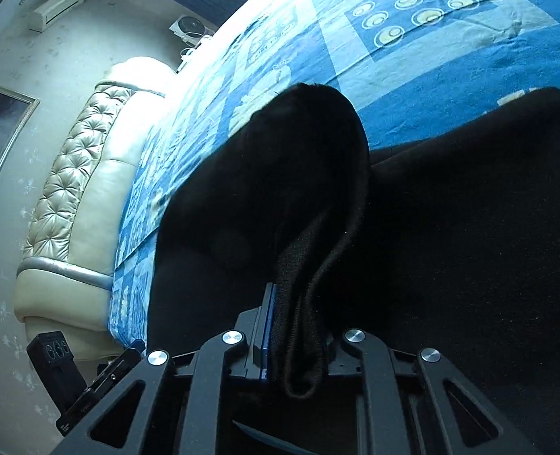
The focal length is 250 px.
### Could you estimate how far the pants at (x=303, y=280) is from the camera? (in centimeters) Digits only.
9.8

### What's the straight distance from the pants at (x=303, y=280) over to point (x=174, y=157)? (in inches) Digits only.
23.3

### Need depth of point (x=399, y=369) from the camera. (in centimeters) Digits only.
6.4

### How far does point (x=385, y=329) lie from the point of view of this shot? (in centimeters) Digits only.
10.0

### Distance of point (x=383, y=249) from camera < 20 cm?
Yes.

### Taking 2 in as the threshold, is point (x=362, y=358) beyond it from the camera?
Yes.

